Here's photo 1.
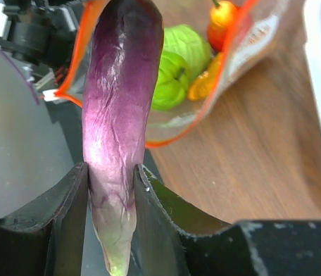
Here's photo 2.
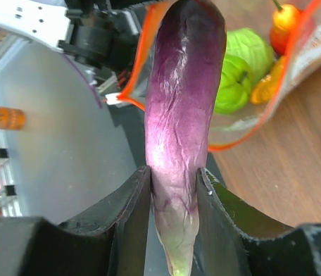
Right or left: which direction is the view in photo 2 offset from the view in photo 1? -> left
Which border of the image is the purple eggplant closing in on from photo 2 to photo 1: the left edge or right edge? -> left edge
